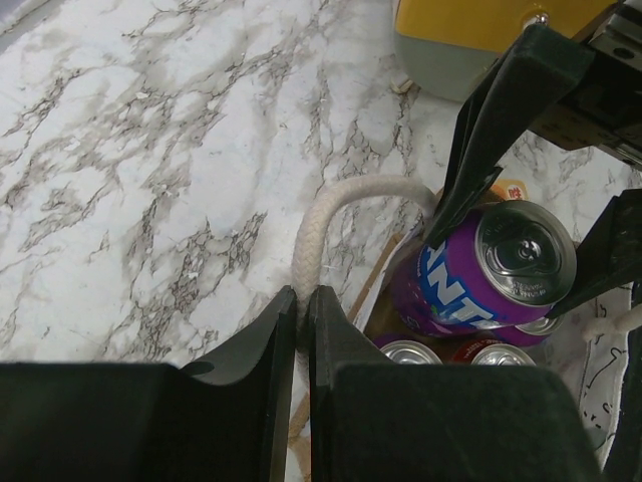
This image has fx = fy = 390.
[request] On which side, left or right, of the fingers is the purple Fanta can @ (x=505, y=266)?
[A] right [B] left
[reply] A
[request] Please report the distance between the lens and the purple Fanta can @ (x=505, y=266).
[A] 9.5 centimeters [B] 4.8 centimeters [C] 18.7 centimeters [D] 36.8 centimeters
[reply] C
